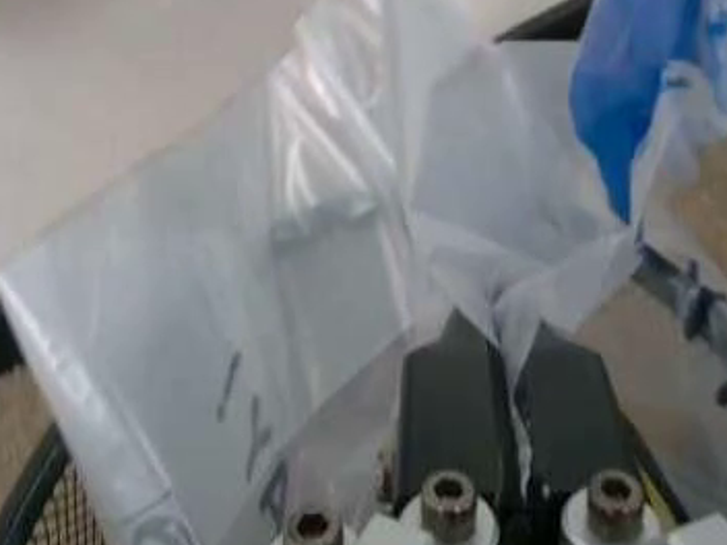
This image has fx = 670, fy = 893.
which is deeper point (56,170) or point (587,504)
Point (56,170)
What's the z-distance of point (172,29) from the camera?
Approx. 41.8 centimeters
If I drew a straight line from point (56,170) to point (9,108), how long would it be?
Approx. 4.3 centimeters
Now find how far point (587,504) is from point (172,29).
Approx. 38.6 centimeters
